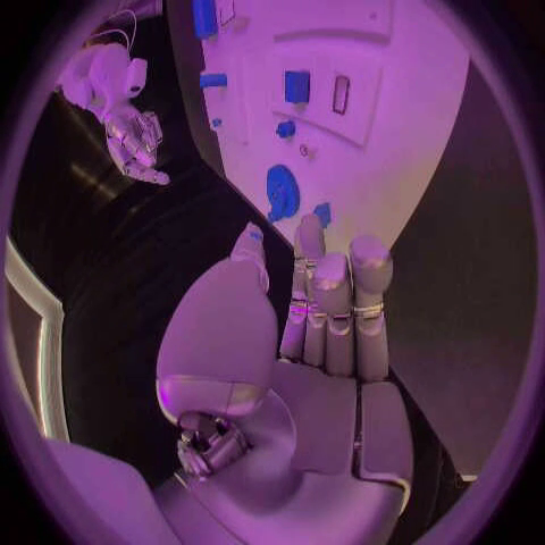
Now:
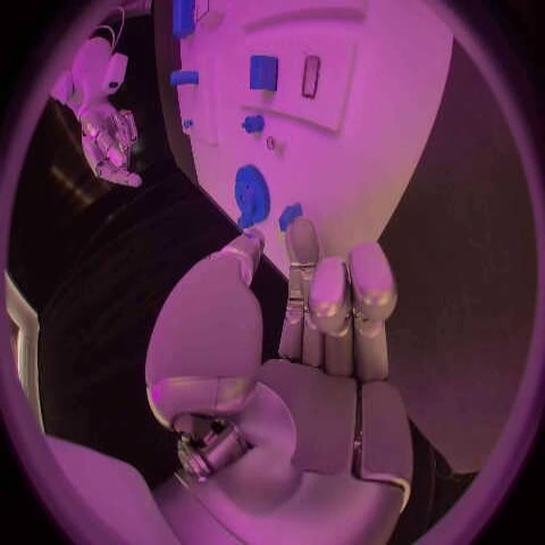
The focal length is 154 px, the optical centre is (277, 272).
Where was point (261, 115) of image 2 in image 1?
[292, 121]
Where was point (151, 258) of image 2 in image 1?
[177, 247]
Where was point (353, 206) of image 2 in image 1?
[376, 209]
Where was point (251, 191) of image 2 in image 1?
[283, 190]
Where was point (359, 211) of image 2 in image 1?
[381, 215]
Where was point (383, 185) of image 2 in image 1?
[402, 194]
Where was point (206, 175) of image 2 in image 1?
[235, 171]
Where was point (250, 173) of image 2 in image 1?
[281, 172]
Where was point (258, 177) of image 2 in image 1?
[289, 177]
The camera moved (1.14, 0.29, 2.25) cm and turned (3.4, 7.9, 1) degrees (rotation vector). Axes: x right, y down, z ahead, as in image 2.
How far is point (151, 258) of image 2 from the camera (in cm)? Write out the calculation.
In image 1: (177, 247)
Lens distortion: too large to triangulate
Estimated depth: about 70.3 cm
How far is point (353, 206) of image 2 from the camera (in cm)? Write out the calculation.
In image 1: (376, 209)
Lens distortion: too large to triangulate
Estimated depth: about 11.0 cm
